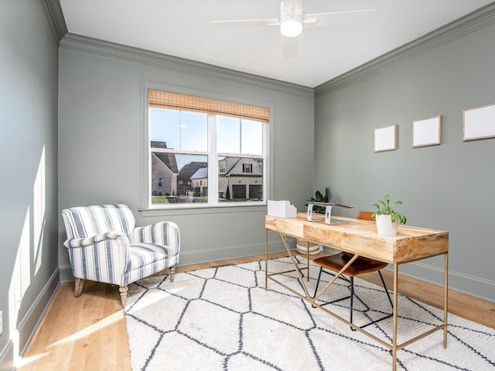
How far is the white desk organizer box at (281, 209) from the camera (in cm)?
272.5
